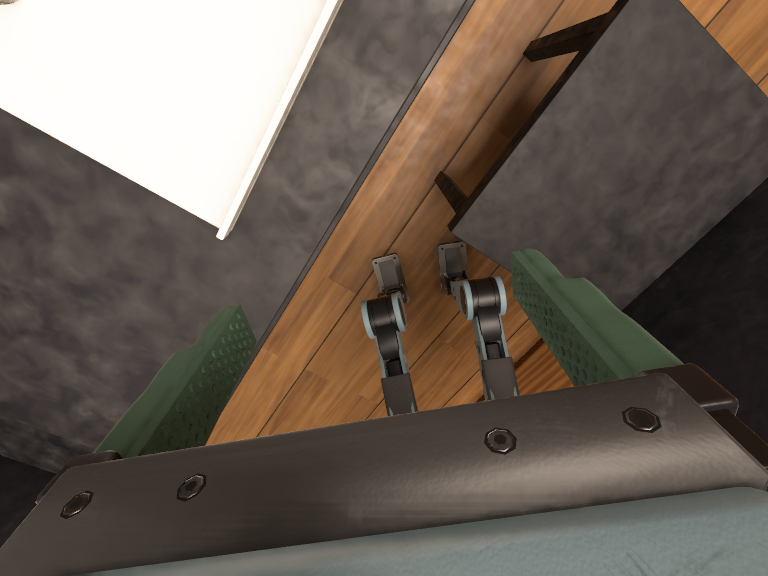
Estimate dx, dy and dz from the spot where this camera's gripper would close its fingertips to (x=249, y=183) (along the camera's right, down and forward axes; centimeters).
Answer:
(-13.1, -10.9, 21.3)

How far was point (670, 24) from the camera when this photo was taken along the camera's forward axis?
0.57 m

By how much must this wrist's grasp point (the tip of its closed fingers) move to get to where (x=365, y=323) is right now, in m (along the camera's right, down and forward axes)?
(-0.038, 0.075, 0.674)

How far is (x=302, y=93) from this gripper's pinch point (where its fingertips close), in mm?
290

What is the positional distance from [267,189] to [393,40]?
190 millimetres

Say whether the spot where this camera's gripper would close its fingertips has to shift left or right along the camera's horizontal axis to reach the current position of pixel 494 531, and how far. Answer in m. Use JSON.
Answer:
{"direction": "right", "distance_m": 0.017}

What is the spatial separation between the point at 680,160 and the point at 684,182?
0.04 meters

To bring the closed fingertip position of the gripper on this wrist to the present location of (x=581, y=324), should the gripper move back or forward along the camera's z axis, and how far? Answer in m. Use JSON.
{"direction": "back", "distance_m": 0.056}

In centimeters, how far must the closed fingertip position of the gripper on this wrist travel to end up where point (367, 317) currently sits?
67.8

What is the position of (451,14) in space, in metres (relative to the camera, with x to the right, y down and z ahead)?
(0.060, -0.244, 0.328)

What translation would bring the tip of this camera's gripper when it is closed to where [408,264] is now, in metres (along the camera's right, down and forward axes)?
(0.089, -0.087, 1.126)

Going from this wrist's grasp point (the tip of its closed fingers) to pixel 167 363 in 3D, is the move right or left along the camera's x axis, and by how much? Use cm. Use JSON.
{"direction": "left", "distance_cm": 6.8}

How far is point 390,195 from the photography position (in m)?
1.17

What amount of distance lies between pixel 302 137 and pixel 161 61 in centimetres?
13.6

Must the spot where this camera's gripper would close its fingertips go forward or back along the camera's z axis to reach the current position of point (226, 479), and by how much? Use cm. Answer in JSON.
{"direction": "back", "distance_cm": 9.2}

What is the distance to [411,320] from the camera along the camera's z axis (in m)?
1.38

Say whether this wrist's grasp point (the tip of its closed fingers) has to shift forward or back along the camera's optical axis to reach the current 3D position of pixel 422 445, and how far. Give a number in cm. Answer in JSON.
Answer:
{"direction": "back", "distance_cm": 9.4}

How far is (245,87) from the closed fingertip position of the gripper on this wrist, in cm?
29.7

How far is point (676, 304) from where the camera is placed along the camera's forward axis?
2.313 ft

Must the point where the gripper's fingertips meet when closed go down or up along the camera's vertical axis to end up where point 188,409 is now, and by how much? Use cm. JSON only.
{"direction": "down", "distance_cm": 3.1}
